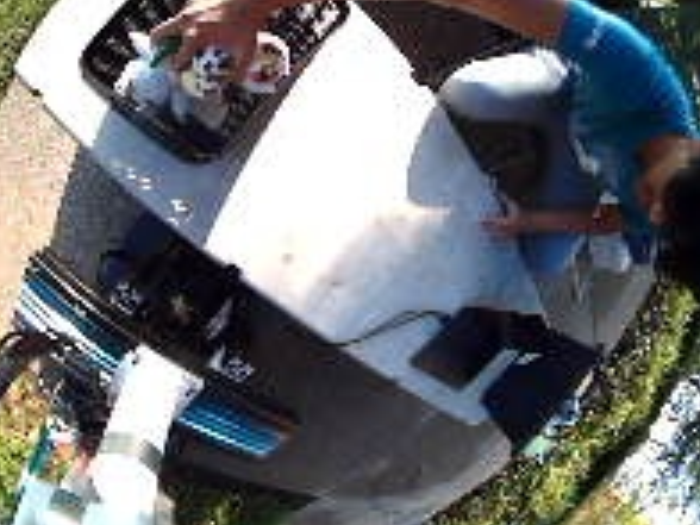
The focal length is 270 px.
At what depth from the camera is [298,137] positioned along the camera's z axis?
484mm

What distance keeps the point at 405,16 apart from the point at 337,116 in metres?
0.851

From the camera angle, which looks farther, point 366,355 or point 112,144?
point 366,355

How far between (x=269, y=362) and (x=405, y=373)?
28.24 inches

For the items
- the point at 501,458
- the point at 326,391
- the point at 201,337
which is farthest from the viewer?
the point at 501,458

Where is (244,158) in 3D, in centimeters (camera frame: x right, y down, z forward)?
(-20.1, -19.7, 46.9)

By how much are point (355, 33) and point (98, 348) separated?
30.11 inches

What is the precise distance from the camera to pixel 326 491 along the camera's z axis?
1.884m

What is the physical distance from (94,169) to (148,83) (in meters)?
0.854

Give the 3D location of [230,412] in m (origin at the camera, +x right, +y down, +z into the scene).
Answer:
(-0.222, 0.287, 0.444)

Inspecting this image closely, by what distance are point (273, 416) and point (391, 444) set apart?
178.9 centimetres

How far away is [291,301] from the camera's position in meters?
0.617

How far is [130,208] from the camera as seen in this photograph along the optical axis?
84.0 cm

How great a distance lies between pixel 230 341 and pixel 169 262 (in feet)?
0.724

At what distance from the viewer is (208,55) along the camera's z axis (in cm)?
26.4

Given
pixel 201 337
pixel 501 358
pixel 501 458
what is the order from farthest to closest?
pixel 501 458
pixel 501 358
pixel 201 337

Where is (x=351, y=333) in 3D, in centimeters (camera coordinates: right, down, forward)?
(0.6, 18.9, 70.0)

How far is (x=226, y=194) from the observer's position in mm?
485

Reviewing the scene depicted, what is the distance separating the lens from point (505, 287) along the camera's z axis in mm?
824

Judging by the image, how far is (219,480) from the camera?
1.504m

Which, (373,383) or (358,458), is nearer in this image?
(373,383)

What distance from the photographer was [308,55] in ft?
1.057

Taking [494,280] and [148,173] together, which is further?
[494,280]
